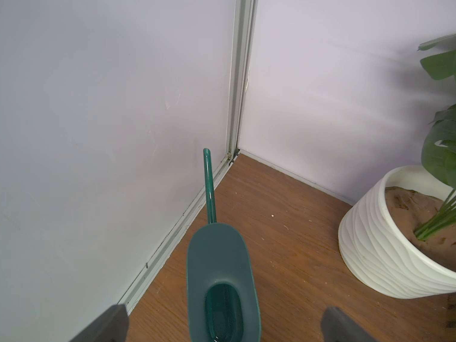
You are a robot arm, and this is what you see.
### What distance is the white ribbed pot at (395, 256) from the robot's fingertips?
(A) 179 millimetres
(B) 91 millimetres
(C) 352 millimetres
C

